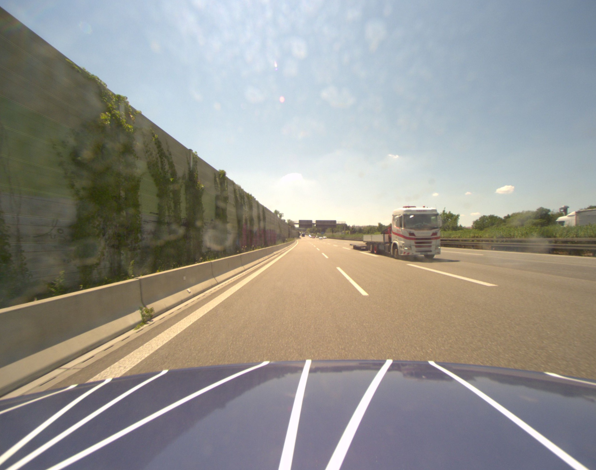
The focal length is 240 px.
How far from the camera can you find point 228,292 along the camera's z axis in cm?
773

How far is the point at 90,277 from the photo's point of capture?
5797mm

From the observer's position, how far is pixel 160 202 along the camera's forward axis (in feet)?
28.0

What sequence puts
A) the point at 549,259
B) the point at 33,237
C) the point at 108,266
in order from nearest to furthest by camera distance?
the point at 33,237, the point at 108,266, the point at 549,259

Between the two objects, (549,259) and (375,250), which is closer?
(549,259)

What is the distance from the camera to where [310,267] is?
1372cm

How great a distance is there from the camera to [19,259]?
452 centimetres

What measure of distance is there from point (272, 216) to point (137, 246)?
27663 mm

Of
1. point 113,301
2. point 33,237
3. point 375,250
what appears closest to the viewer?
point 113,301

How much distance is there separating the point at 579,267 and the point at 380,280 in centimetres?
1027

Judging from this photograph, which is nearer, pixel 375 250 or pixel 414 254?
pixel 414 254

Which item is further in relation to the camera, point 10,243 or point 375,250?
point 375,250

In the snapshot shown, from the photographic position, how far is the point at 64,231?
534cm

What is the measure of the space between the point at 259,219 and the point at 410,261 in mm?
16088

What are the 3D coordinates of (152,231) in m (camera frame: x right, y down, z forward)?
(-4.84, -0.10, 8.23)

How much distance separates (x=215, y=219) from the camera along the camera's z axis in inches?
535

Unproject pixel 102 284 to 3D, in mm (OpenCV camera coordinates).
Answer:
(-4760, 1213, 6051)

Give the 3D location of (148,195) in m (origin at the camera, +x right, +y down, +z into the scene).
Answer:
(-4.85, -1.28, 8.07)

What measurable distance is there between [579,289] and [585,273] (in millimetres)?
4034

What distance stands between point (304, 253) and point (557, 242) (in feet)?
64.0

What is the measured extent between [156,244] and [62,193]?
10.3ft

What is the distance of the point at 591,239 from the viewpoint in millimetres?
14349

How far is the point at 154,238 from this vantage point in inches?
323
